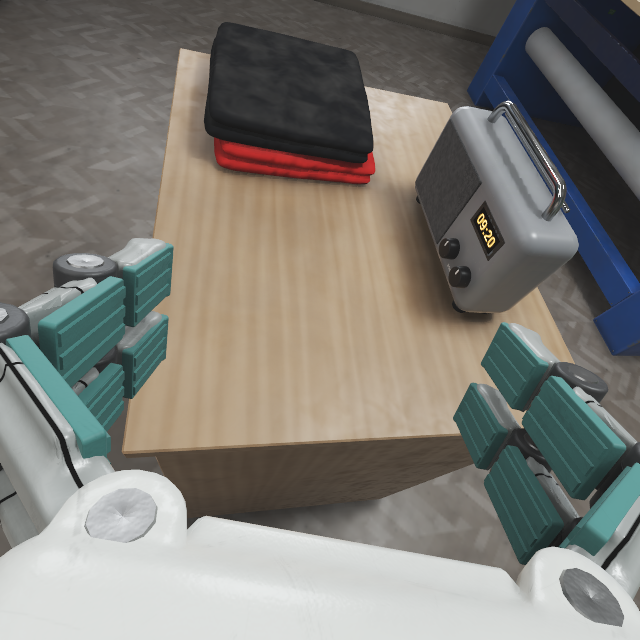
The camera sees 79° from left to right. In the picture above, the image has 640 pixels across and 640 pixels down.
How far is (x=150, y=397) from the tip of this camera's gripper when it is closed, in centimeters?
28.6

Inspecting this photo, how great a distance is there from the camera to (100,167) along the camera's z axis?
1464mm

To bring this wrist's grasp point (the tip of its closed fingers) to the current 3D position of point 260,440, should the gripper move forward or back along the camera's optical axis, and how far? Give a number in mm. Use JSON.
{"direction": "forward", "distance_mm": 228}

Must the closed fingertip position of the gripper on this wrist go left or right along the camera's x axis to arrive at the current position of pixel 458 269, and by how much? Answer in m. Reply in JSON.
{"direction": "right", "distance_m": 0.167}

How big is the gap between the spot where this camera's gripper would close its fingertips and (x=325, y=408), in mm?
275

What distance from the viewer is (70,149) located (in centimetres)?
147.5

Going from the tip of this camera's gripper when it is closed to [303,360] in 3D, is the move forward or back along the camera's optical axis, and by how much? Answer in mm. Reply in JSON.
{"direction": "forward", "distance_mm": 285}

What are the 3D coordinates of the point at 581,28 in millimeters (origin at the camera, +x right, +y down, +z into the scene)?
(1214, -1354, 1797)

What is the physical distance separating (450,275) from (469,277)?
2.5 cm

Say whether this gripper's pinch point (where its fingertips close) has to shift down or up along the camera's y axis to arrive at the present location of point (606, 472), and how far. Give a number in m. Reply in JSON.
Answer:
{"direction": "down", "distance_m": 0.029}

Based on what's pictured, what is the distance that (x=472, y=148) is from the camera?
486 mm

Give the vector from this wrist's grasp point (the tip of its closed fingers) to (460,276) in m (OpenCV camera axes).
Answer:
(0.168, -0.061, 0.323)

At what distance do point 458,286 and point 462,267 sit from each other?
24 millimetres

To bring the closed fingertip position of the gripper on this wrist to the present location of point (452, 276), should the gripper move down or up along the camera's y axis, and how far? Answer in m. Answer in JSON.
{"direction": "up", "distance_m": 0.062}

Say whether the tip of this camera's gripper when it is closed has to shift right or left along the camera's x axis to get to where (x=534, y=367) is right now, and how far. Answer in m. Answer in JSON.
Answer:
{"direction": "right", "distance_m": 0.064}

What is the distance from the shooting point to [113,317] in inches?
3.96

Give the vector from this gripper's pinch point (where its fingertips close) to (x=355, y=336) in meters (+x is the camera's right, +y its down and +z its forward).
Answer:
(0.040, 0.012, 0.319)

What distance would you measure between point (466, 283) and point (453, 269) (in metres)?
0.024

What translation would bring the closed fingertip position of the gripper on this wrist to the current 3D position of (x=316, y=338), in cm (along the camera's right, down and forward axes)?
(-0.7, 1.4, 30.4)

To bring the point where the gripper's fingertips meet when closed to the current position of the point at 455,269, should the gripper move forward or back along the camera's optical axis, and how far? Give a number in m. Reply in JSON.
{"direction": "forward", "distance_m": 0.332}
